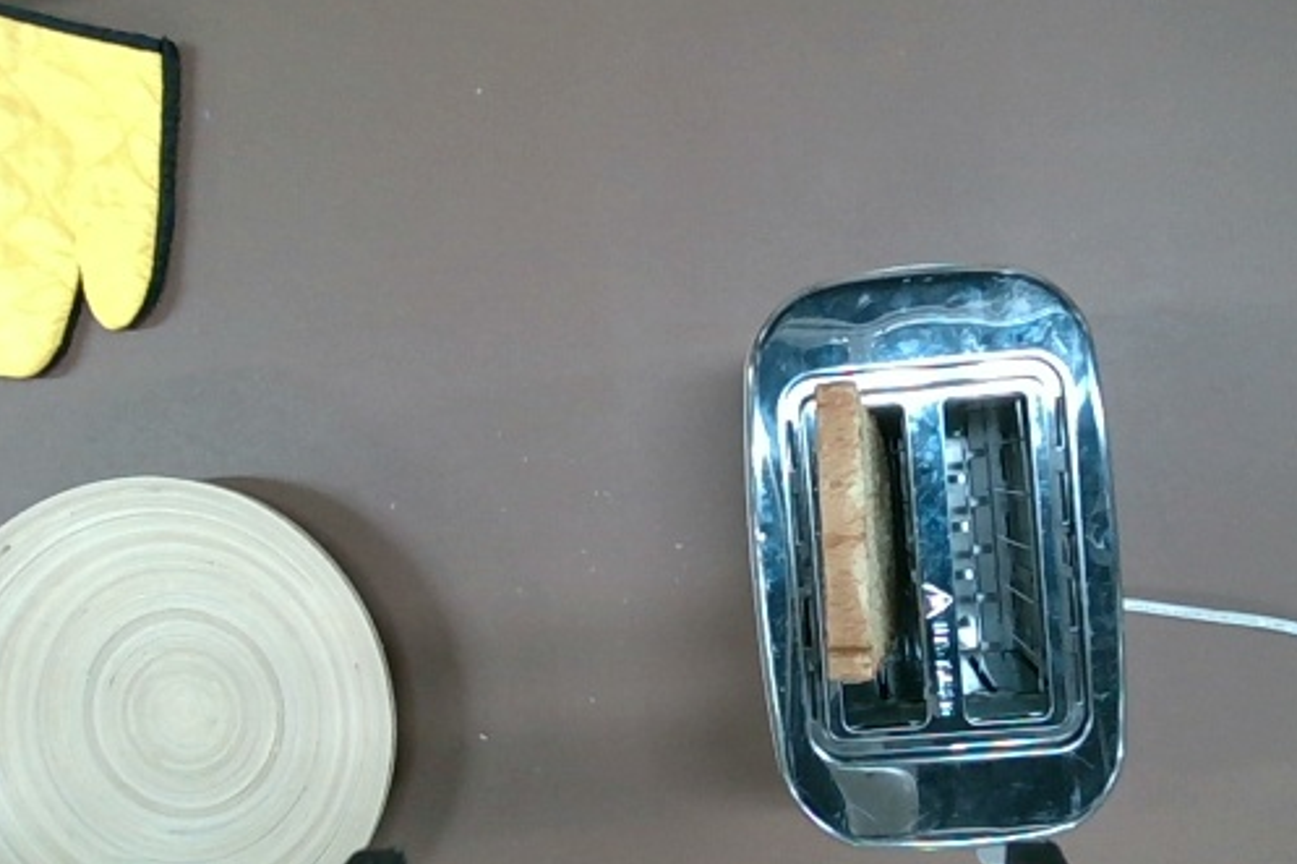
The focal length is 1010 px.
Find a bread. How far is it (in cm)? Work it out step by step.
Pixel: (854, 476)
Edge pixels: (847, 382), (862, 679)
Apparent size = sqrt((862 - 847)^2 + (679 - 382)^2) = 297 px
Actual size: about 12.2 cm
Distance from the camera = focal length * actual size / apparent size = 1010 * 12.2 / 297 = 41.5 cm
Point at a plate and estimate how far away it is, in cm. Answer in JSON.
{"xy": [163, 693], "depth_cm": 63.1}
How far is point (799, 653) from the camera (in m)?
0.43
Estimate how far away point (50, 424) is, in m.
0.65
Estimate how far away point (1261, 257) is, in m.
0.59
